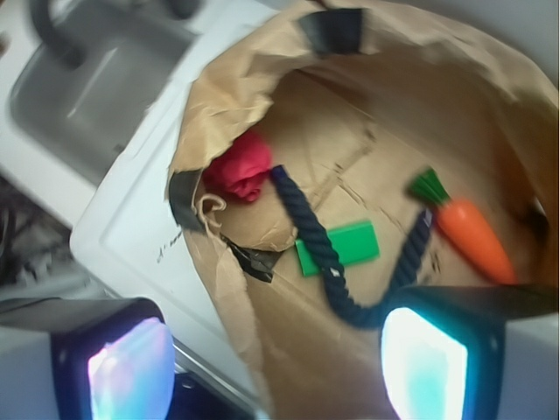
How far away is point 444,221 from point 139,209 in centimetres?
26.0

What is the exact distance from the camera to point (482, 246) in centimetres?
21.4

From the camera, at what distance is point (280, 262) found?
0.242m

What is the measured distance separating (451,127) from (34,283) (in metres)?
0.396

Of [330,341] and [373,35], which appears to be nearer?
[373,35]

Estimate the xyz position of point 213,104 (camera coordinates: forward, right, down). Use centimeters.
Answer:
(14.6, -2.7, -5.6)

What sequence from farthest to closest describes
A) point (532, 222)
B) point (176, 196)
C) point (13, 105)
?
point (13, 105), point (532, 222), point (176, 196)

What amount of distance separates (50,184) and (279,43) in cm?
29.4

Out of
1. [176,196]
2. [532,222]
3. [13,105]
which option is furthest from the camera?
[13,105]

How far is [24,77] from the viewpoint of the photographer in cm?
32.6

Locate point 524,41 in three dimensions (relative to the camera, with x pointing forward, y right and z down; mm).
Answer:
(159, 165, -110)

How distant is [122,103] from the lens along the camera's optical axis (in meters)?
0.360

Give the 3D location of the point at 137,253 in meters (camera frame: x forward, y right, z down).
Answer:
(0.261, -0.117, 0.036)

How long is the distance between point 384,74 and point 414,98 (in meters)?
0.032

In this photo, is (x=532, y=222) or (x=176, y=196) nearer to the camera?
(x=176, y=196)

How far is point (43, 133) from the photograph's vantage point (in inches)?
12.65

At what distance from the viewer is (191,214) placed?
125mm

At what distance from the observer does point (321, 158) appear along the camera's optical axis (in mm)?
246

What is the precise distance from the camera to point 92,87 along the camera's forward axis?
364mm

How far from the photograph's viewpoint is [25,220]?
26.8cm

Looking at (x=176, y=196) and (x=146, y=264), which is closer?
(x=176, y=196)

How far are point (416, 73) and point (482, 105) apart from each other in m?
0.052
